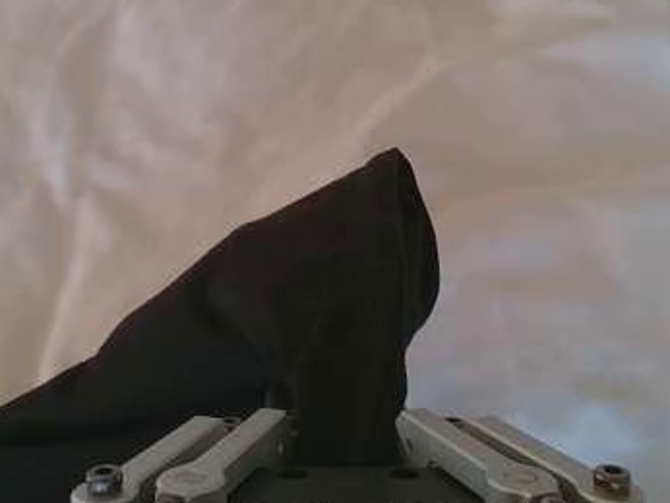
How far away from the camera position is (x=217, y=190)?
470 millimetres

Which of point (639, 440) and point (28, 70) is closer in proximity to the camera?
point (639, 440)

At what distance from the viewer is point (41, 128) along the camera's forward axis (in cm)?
55.6

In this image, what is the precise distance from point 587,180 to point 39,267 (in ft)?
1.06

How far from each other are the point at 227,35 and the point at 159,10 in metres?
0.09

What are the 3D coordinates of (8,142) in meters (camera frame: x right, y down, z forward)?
(-0.245, -0.082, 0.552)

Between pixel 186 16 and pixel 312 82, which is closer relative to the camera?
pixel 312 82

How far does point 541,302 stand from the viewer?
352 mm

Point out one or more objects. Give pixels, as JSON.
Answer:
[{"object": "black fabric", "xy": [264, 322]}]

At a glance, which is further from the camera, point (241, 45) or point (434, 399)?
point (241, 45)

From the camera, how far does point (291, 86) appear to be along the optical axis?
523 mm

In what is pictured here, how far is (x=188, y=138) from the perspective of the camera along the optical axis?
0.51 m

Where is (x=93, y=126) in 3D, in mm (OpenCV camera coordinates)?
(-178, -92, 547)

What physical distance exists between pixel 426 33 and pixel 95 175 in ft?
0.82

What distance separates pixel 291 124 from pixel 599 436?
0.28 metres

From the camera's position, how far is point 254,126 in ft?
1.66

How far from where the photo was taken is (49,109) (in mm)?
568

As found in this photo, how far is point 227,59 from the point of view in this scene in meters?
0.56
